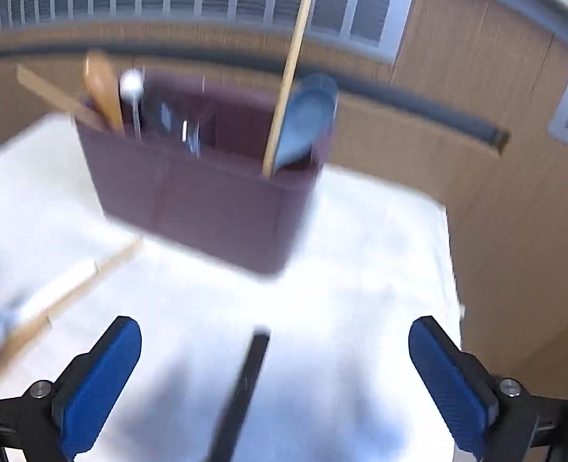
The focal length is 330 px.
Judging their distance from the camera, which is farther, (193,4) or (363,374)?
(193,4)

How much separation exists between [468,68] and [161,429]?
38.4 centimetres

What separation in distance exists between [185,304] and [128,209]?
0.089 metres

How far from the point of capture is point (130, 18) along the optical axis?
27.7 centimetres

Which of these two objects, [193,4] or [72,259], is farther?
[193,4]

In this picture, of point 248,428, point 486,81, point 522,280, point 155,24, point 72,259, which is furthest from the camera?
point 522,280

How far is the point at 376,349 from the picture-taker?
21.1 cm

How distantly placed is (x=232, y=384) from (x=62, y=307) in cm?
13.7

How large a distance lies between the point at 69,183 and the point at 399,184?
36.5 centimetres

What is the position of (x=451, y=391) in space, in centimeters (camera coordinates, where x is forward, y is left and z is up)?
(7.6, -4.8, -4.6)

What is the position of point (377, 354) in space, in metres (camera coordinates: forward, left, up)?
(0.208, -0.065, -0.086)

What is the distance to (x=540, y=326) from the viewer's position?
48.0 cm

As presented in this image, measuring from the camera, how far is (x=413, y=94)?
0.940 feet

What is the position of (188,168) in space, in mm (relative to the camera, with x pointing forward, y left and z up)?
(185, 56, 37)

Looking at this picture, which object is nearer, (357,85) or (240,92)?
(240,92)

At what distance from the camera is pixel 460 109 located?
0.282 metres

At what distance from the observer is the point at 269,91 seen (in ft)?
1.045

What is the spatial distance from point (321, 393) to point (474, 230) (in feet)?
1.014

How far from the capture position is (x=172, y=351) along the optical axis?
195mm

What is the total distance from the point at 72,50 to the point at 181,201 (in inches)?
12.65

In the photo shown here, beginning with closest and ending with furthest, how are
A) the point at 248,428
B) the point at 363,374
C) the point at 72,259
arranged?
the point at 248,428 → the point at 363,374 → the point at 72,259

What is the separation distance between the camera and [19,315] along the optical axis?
0.593ft

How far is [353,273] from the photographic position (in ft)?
0.853
